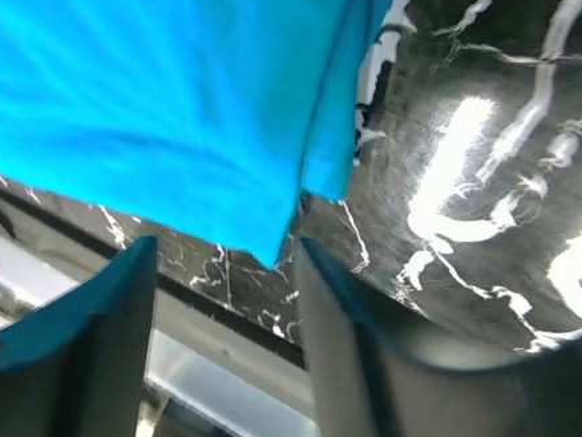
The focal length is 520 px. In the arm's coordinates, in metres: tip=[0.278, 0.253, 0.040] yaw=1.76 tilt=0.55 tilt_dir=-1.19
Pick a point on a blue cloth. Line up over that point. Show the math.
Blue cloth: at (136, 33)
Where the gripper would land: (268, 183)
Error right in the image ≈ -0.037 m
Error up in the image ≈ 0.048 m
Image right, in the arm's axes = (cos(yaw), sin(yaw)) = (cos(1.76), sin(1.76)) = (-0.188, 0.982)
Image up, in the arm's axes = (-sin(yaw), cos(yaw)) = (-0.982, -0.188)
Move = error right · image right + error up · image up = -0.037 · (-0.188, 0.982) + 0.048 · (-0.982, -0.188) = (-0.040, -0.045) m
Target = tip + move = (0.278, 0.253) + (-0.040, -0.045) = (0.238, 0.208) m
Distance to move = √((-0.040)² + (-0.045)²) = 0.060 m
Already lined up (within 0.02 m)? 0.060 ≥ 0.02, so no
